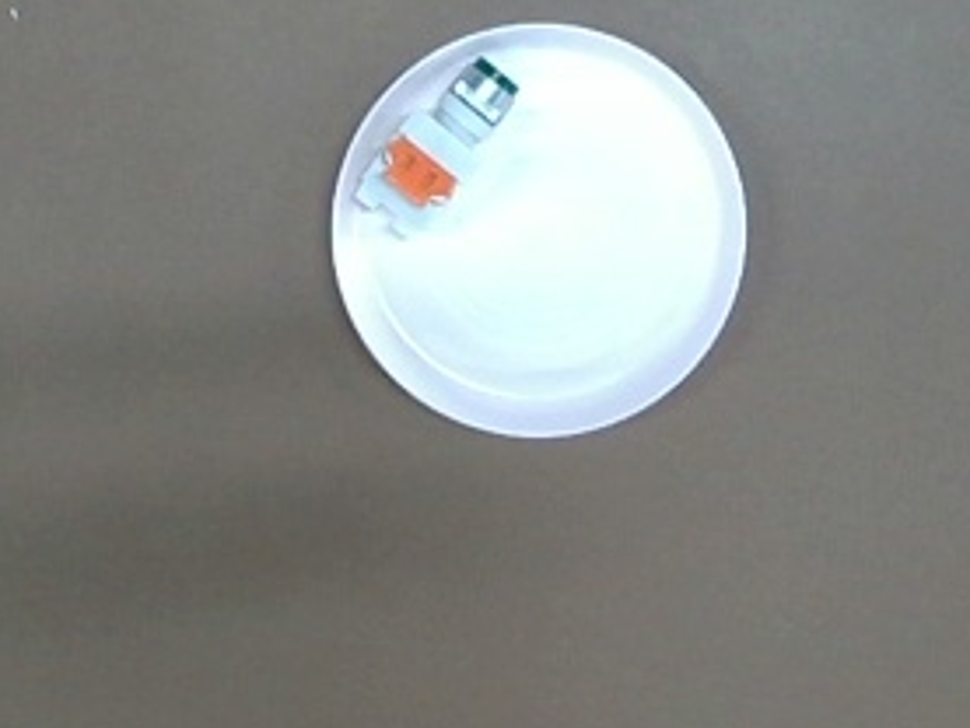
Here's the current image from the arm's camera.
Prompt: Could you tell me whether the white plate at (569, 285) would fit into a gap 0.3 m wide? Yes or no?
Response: Yes

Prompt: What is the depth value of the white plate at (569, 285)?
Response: About 621 mm

